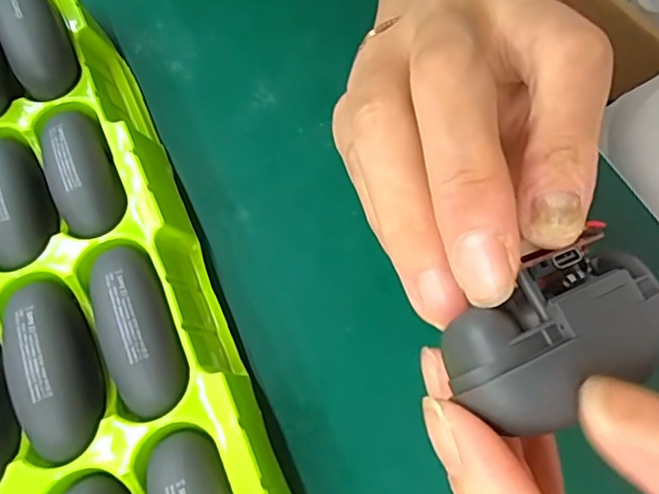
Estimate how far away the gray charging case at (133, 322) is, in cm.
21.8
